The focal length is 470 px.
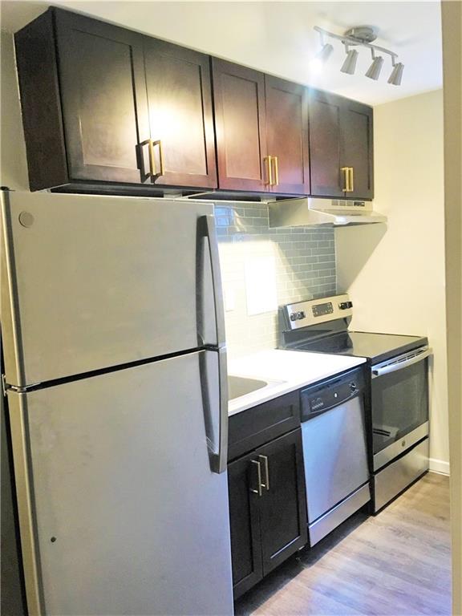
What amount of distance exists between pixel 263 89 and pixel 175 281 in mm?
1337

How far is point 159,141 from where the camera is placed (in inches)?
74.0

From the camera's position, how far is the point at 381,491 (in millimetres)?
2781

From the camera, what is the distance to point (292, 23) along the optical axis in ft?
6.08

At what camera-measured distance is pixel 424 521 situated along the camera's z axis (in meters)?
2.66

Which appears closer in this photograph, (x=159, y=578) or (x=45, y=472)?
(x=45, y=472)

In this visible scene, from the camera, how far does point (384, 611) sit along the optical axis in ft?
6.64

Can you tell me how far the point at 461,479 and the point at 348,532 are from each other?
2192 mm

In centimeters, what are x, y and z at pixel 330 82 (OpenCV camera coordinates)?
(55, -124, 260)

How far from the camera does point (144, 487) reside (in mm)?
1478

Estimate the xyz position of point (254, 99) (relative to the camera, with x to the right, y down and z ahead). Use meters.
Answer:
(0.12, -1.02, 2.32)

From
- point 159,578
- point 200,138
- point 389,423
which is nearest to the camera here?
point 159,578

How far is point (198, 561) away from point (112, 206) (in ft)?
4.07

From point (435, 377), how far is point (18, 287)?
9.09 ft

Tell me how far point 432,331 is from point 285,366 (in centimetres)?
118

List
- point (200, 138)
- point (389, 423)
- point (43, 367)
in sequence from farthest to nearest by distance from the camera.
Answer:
point (389, 423) > point (200, 138) > point (43, 367)

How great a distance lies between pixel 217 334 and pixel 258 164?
1.07 m

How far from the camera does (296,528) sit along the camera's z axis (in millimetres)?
2232

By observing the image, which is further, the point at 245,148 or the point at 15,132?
the point at 245,148

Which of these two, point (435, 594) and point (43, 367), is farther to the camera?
point (435, 594)

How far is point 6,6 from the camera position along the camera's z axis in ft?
5.15

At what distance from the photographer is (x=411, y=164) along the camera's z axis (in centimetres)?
306

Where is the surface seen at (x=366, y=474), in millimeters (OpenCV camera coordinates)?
(766, 943, 2678)
